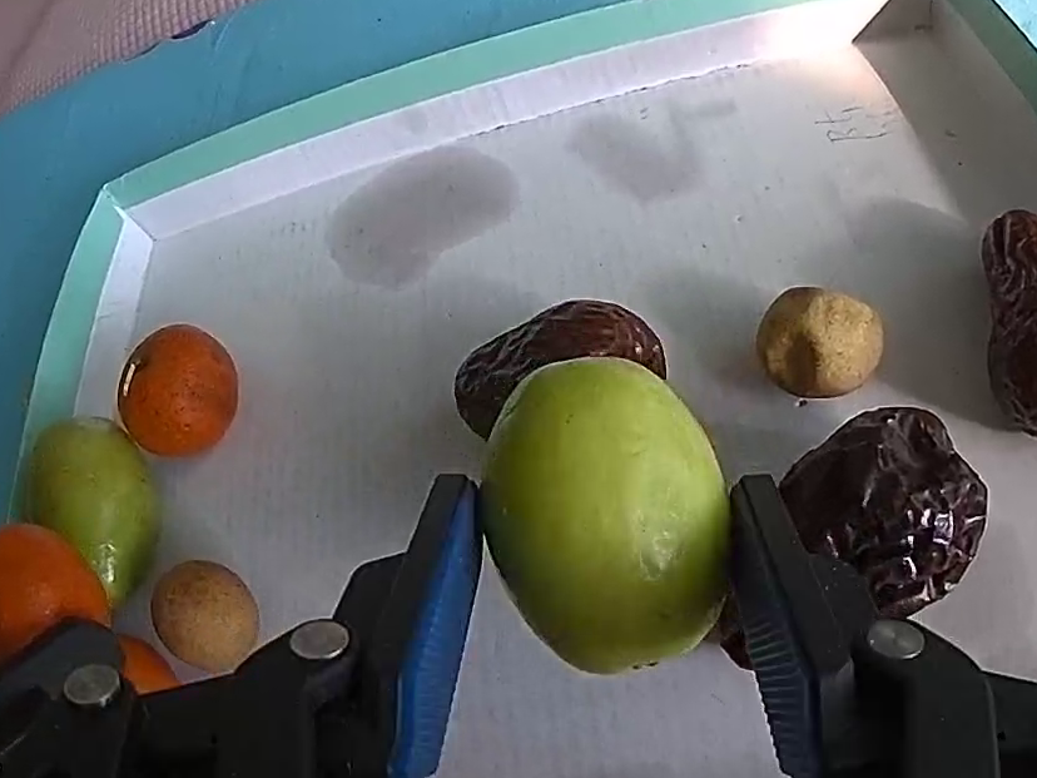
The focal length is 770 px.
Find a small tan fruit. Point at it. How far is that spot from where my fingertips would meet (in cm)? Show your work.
Where the fingertips would meet: pixel (602, 510), depth ≈ 12.9 cm
Small tan fruit: pixel (819, 345), depth ≈ 14.9 cm
Forward = object depth − fingertip depth = 14.9 − 12.9 = 2.0 cm
Right of the fingertips ≈ 4.4 cm
Down from the fingertips ≈ -2.7 cm
Total distance = √(forward² + right² + down²) = √(2.0² + 4.4² + (-2.7)²) = 5.5 cm
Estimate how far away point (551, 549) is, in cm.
10.6
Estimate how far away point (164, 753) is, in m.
0.063
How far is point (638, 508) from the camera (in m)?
0.106
